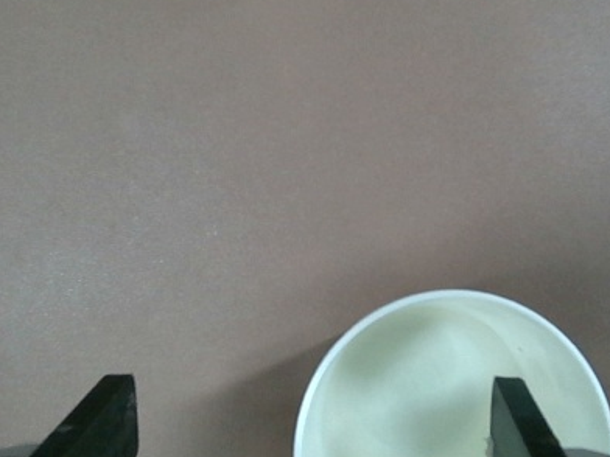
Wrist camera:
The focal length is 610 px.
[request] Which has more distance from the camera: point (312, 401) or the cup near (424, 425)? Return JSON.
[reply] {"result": "cup near (424, 425)"}
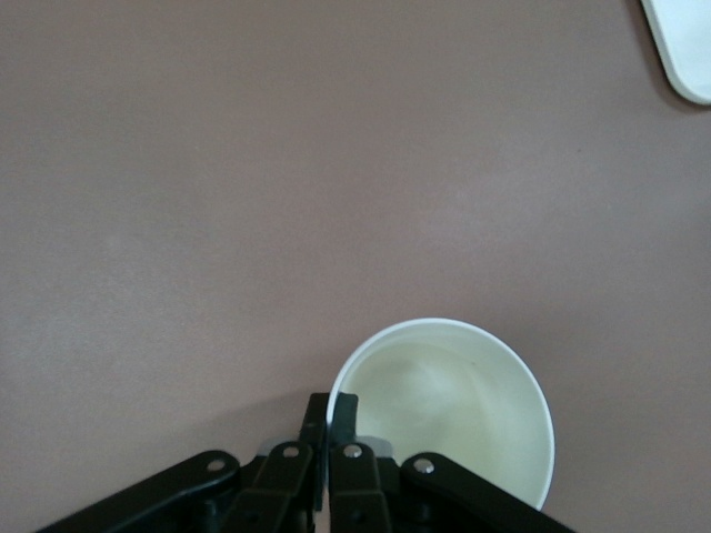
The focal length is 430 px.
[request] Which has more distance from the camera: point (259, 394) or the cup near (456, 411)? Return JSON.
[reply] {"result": "point (259, 394)"}
